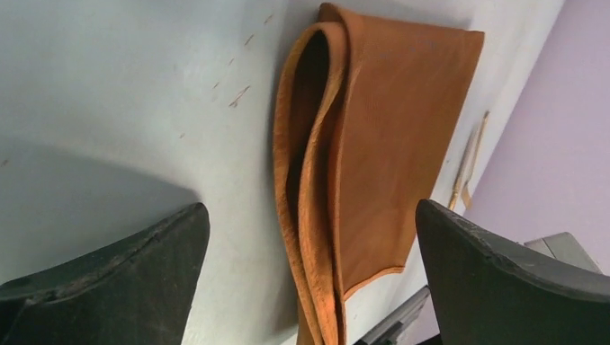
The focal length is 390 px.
sensor-to-folded napkin at pixel [385, 115] distance:
24.6 cm
dist the folded napkin at pixel [385, 115] to point [203, 7]:
15.5 cm
proximity winner point [203, 7] vs point [301, 160]:
point [203, 7]
camera range to point [271, 344]:
27.2 cm
viewer distance to point [466, 159]:
56.0 cm
camera depth of point [399, 1]:
20.9 cm
point [315, 29] observed depth:
14.2 cm
depth reading for point [209, 175]:
14.9 cm
